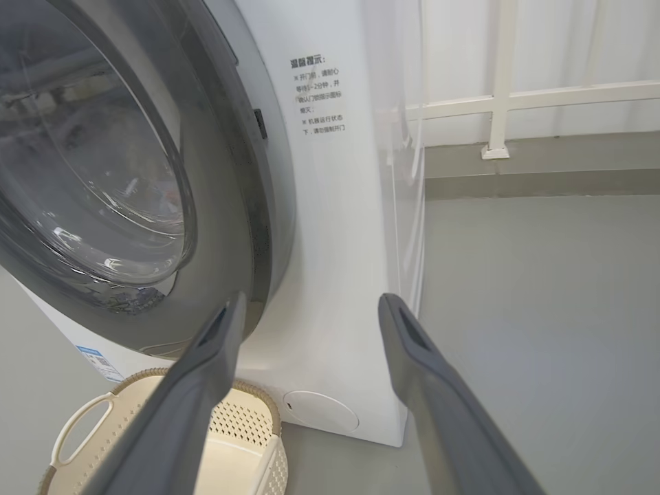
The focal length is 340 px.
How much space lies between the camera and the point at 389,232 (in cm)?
26.7

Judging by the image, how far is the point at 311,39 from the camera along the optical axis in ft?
0.623

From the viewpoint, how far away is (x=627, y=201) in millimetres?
803

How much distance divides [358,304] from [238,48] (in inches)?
8.61

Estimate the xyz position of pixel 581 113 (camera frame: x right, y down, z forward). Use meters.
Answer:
(0.687, -0.365, 0.940)

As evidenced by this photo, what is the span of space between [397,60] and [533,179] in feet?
2.412

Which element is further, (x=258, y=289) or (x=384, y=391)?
(x=384, y=391)

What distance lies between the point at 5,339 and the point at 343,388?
0.988 m

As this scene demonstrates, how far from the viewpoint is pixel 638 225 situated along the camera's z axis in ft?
2.423

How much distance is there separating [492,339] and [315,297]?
1.314 ft

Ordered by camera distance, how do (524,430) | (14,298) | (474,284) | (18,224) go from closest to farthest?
1. (18,224)
2. (524,430)
3. (474,284)
4. (14,298)

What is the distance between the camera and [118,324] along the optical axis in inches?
14.80

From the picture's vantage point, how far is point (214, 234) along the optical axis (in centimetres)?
24.0

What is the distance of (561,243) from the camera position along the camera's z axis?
0.737 m

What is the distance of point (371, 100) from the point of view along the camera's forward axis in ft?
0.676

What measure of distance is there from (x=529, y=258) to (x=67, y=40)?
0.793 m

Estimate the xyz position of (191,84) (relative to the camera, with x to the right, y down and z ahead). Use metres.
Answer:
(-0.076, -0.091, 0.177)

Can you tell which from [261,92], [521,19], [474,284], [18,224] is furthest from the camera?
[521,19]

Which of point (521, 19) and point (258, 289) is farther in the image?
point (521, 19)

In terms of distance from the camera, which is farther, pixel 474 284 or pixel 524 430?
pixel 474 284

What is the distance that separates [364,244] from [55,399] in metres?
0.768

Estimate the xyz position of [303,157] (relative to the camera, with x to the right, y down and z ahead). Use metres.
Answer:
(-0.018, -0.063, 0.232)

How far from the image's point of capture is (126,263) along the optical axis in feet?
1.188
